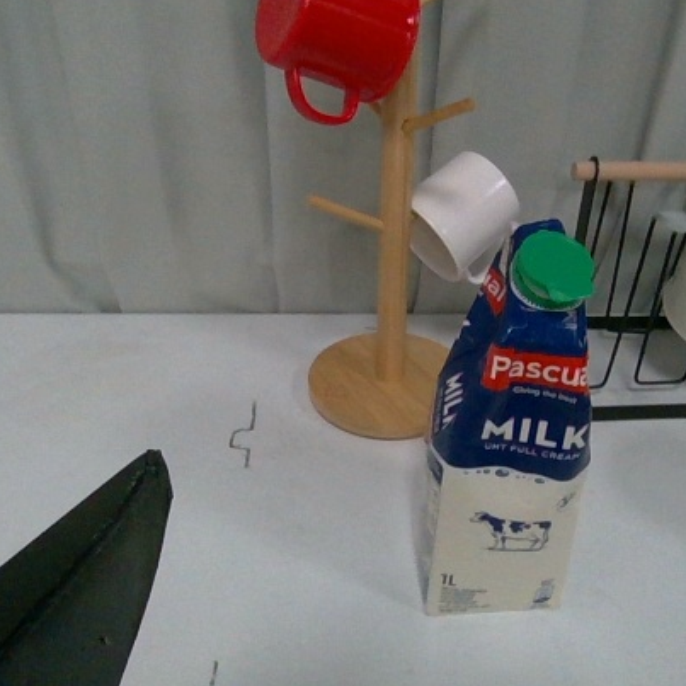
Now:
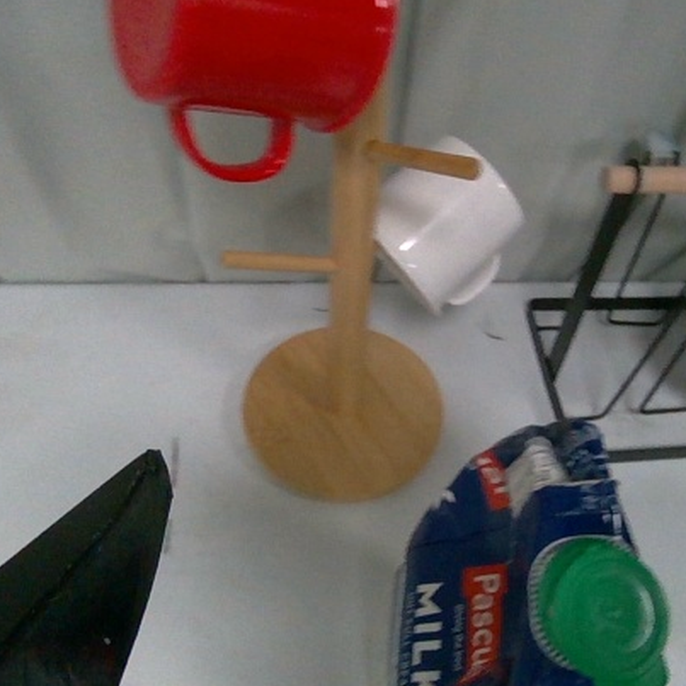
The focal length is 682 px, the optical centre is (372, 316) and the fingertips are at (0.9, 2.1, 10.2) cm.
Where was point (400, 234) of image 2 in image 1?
[432, 207]
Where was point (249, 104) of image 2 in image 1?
[333, 72]
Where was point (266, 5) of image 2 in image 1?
[346, 10]
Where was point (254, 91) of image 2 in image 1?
[336, 62]
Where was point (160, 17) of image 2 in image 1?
[289, 15]
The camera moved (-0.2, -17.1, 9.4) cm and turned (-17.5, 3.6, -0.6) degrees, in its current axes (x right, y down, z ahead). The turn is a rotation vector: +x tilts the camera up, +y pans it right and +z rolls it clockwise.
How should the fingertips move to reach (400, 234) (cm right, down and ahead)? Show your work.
Same point in image 1: (432, 207)
Lens distortion: small
With the camera's turn undone = (432, 207) rotated by (17.5, -3.6, 0.6) degrees = (395, -24)
Disparity in y = -24 − 234 = -258 px
Pixels from centre = -24 − 316 = -340 px
Depth = (focal length × move down − pixels from centre × move ahead) / disparity = (682 × (-17.1) − (-340) × 9.4) / (-258) = (-11662.2 − (-3196)) / (-258) = -8466.2 / (-258) = 32.8 cm
Right of the camera = (x − centre x) × depth / focal length = (400 − 372) × 32.8 / 682 = 1.3 cm
Down from the camera = (y − centre y) × depth / focal length = (234 − 316) × 32.8 / 682 = -3.9 cm
From the fingertips = (right, down, depth) − fingertips = (1.3, -3.9, 32.8) − (0.9, 2.1, 10.2) = (0.4, -6.0, 22.6) cm
Between the fingers? no
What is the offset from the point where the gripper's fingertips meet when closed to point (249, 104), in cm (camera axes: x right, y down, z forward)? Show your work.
Same point in image 1: (333, 72)
Lens distortion: small
With the camera's turn undone = (333, 72) rotated by (17.5, -3.6, 0.6) degrees = (283, -205)
Disparity in y = -205 − 104 = -309 px
Pixels from centre = -205 − 316 = -521 px
Depth = (focal length × move down − pixels from centre × move ahead) / disparity = (682 × (-17.1) − (-521) × 9.4) / (-309) = (-11662.2 − (-4897.4)) / (-309) = -6764.8 / (-309) = 21.9 cm
Right of the camera = (x − centre x) × depth / focal length = (249 − 372) × 21.9 / 682 = -3.9 cm
Down from the camera = (y − centre y) × depth / focal length = (104 − 316) × 21.9 / 682 = -6.8 cm
From the fingertips = (right, down, depth) − fingertips = (-3.9, -6.8, 21.9) − (0.9, 2.1, 10.2) = (-4.8, -8.9, 11.7) cm
Between the fingers? no
